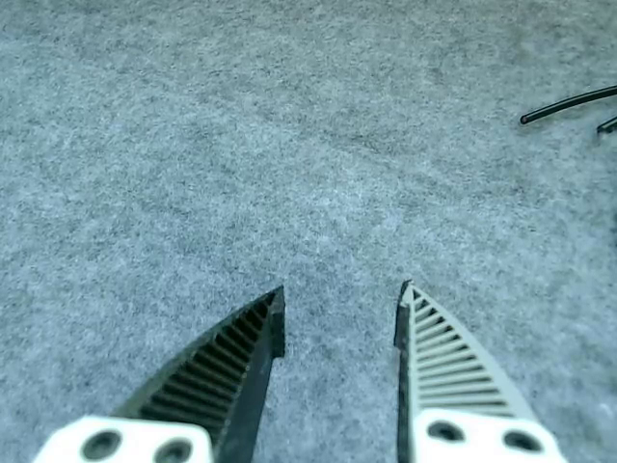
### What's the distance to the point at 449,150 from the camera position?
about 19.3 centimetres

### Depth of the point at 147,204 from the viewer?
about 20.3 centimetres

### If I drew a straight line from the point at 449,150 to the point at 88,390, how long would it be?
about 17.7 centimetres

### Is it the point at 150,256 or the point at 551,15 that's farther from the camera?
the point at 551,15

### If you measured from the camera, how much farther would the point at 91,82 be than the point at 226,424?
about 16.7 centimetres

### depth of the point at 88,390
about 16.6 centimetres

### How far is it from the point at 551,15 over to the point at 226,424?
about 24.7 centimetres

